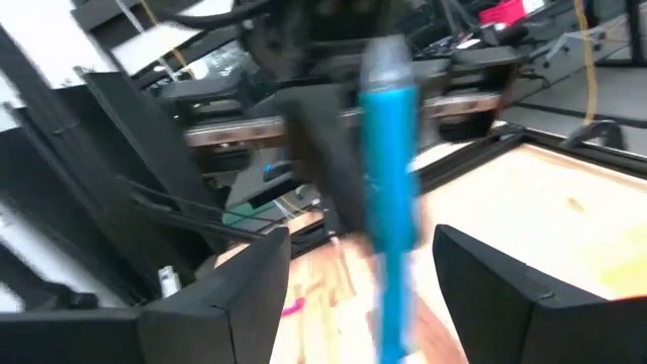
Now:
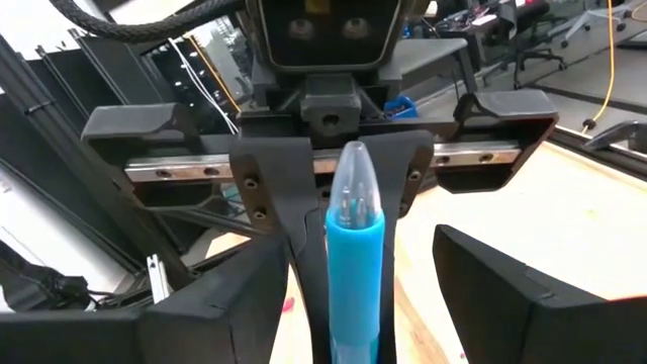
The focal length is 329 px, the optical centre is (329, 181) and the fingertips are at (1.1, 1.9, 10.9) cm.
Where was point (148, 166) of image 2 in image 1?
[206, 130]
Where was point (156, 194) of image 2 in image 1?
[210, 164]
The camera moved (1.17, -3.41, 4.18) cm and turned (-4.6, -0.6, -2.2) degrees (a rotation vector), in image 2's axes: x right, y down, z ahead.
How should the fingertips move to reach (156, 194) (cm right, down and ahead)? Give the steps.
In image 1: (210, 164)
Lens distortion: small
Corrected for the turn = (210, 164) rotated by (4.6, 0.6, 2.2) degrees = (214, 133)
Shift in y = 133 - 194 = -61 px
Pixels from centre = 133 - 181 = -48 px
Depth = (focal length * move down - pixels from centre * move ahead) / shift = (329 * (-3.41) - (-48) * 4.18) / (-61) = (-1121.89 - (-200.64)) / (-61) = -921.25 / (-61) = 15.1 cm
Right of the camera = (x - centre x) * depth / focal length = (156 - 329) * 15.1 / 329 = -7.9 cm
Down from the camera = (y - centre y) * depth / focal length = (194 - 181) * 15.1 / 329 = 0.6 cm
From the fingertips = (right, down, depth) - fingertips = (-7.9, 0.6, 15.1) - (1.1, 1.9, 10.9) = (-9.0, -1.3, 4.2) cm
Would the fingertips close on that exact spot? no
